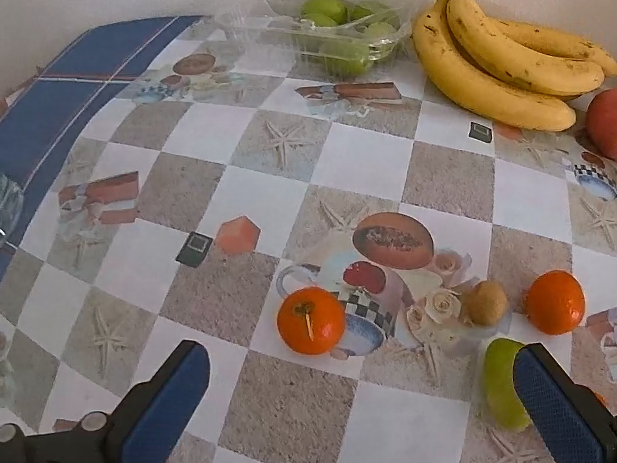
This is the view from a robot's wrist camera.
Question: Estimate the distance from the camera to the green fruit at (x=502, y=383).
Answer: It's roughly 16.7 cm from the lens.

Question: Is the orange at (x=312, y=321)'s width under 8 cm?
Answer: yes

Question: Depth reading at the orange at (x=312, y=321)?
Answer: It's about 18.1 cm away.

